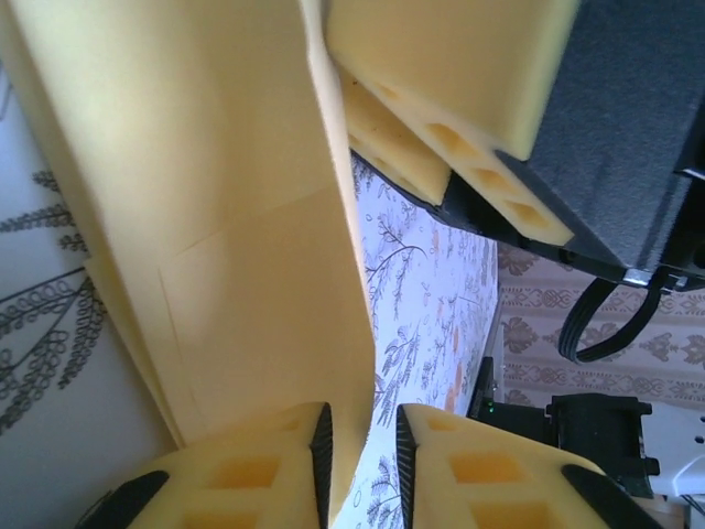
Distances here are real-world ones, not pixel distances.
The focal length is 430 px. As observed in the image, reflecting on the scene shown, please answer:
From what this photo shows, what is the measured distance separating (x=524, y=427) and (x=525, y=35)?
1.345 feet

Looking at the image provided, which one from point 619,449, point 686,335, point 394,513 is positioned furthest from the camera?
point 686,335

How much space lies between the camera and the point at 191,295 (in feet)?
0.260

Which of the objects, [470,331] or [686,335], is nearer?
[470,331]

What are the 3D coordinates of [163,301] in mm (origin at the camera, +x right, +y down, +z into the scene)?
(-34, 6, 74)

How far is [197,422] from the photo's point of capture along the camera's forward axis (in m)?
0.083

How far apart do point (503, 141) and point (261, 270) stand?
5.1cm

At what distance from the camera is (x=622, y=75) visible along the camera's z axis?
2.61 inches

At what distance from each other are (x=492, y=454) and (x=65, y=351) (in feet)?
0.221

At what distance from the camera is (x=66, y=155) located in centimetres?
6.0

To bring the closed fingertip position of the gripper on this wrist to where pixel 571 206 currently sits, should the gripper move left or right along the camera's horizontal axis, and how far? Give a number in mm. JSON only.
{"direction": "right", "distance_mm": 33}

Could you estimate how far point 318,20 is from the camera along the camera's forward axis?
74 mm

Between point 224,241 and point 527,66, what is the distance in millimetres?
60

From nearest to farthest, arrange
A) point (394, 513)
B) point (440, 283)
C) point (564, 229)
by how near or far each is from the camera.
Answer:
point (564, 229)
point (394, 513)
point (440, 283)

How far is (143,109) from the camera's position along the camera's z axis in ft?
0.222

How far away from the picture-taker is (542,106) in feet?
0.206

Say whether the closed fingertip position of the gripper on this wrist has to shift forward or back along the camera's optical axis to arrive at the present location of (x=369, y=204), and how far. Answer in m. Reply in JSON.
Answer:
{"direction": "forward", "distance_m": 0.074}

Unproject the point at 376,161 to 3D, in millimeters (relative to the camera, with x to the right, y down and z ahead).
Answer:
(6, -30, 125)

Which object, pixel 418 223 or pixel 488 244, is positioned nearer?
pixel 418 223

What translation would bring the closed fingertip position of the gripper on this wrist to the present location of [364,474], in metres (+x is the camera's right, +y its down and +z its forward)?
(0.001, 0.049, 0.076)

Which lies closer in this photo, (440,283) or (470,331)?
(440,283)

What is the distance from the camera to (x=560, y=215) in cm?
7.5

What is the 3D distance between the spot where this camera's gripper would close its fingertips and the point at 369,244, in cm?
8.7

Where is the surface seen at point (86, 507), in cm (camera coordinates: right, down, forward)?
(-4.1, 3.7, 6.5)

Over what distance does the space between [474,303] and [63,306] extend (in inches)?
15.65

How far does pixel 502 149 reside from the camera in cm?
6.5
